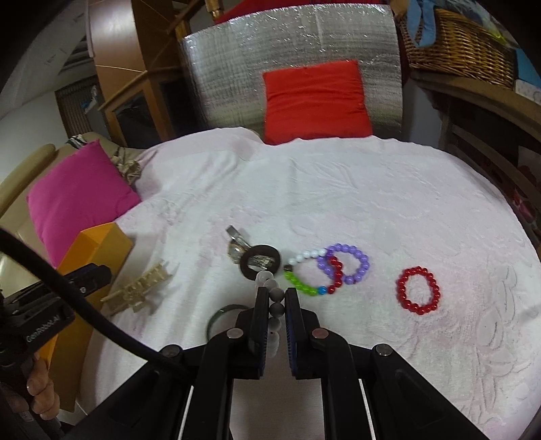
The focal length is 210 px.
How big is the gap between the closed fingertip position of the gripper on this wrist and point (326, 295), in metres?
0.094

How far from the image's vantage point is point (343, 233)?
26.1cm

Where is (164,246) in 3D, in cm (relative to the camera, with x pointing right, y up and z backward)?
(-18.8, -1.4, -32.3)

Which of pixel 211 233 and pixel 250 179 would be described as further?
pixel 250 179

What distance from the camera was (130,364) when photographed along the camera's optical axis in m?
0.176

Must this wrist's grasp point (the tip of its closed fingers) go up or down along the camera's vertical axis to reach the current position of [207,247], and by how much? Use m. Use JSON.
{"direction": "up", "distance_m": 0.023}

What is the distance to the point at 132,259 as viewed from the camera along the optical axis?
0.318 meters

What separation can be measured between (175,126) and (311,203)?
89.5cm

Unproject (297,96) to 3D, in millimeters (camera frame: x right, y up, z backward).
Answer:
(88, 542, -660)

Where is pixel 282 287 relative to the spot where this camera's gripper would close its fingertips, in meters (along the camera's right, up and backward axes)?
(0.009, -0.017, -0.093)

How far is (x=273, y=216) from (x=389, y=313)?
0.682ft

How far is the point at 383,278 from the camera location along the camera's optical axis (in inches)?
8.00

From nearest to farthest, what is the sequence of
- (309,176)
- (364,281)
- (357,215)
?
(364,281) → (357,215) → (309,176)

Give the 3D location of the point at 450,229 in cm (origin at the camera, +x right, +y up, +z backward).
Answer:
(26.3, 1.3, -22.6)

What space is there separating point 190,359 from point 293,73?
0.940m

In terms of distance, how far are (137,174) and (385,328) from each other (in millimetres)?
793

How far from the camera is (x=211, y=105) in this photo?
0.868 m

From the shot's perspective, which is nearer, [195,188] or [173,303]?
[173,303]

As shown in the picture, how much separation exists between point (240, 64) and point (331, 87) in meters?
0.437

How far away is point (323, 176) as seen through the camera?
1.246ft

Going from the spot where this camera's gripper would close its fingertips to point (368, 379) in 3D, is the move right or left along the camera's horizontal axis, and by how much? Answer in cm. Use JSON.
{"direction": "right", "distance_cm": 3.5}

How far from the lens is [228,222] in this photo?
32.5 cm

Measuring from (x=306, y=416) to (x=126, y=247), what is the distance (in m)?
0.387

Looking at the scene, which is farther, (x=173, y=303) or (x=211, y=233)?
(x=211, y=233)

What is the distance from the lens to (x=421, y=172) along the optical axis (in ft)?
1.128

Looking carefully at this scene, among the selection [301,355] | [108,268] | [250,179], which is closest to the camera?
[301,355]

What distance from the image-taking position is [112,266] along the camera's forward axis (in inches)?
11.23
